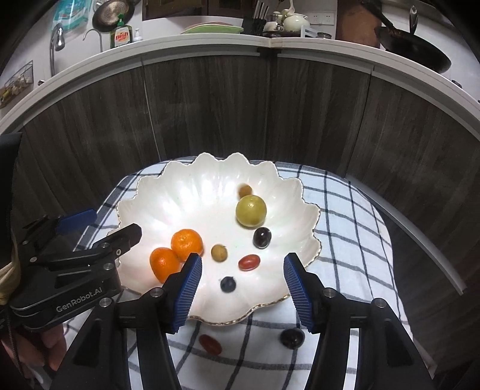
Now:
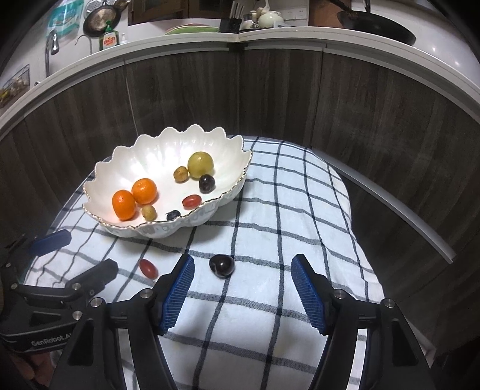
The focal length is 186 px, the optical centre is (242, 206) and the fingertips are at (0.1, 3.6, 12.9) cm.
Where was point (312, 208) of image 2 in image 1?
[365, 264]
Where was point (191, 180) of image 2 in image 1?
[238, 226]
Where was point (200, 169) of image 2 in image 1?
[254, 219]
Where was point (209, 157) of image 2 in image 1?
[263, 204]
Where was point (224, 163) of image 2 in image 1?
[276, 209]
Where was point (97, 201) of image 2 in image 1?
[128, 257]
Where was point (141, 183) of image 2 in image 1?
[184, 238]
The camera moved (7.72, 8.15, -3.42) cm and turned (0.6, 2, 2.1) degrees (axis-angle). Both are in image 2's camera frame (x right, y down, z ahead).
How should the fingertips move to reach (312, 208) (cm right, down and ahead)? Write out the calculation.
In image 1: (365, 264)
Lens distortion: too large to triangulate
Depth by eye ≈ 26.9 cm
Right of the camera ≈ 10.5 cm
Down from the camera ≈ 0.3 cm
Offset = (right, down, depth) − fingertips = (10.5, 0.3, 26.9) − (0.1, 3.6, 12.9) = (10.4, -3.3, 14.0) cm
Would closing now pinch that exact spot? no
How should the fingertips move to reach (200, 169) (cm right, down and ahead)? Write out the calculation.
In image 1: (254, 219)
Lens distortion: small
Corrected for the turn = (254, 219) rotated by (-0.6, -2, -2.1) degrees = (248, 221)
Shift in y = 221 − 169 = 52 px
Pixels from centre = 221 − 206 = 15 px
Depth = (focal length × move down − pixels from centre × move ahead) ÷ shift = (186 × 8.15 − 15 × (-3.42)) ÷ 52 = (1515.9 − (-51.3)) ÷ 52 = 1567.2 ÷ 52 = 30.1 cm
Right of the camera ≈ -7.1 cm
Down from the camera ≈ -6.2 cm
Offset = (right, down, depth) − fingertips = (-7.1, -6.2, 30.1) − (0.1, 3.6, 12.9) = (-7.2, -9.8, 17.2) cm
Would closing now pinch that exact spot? no
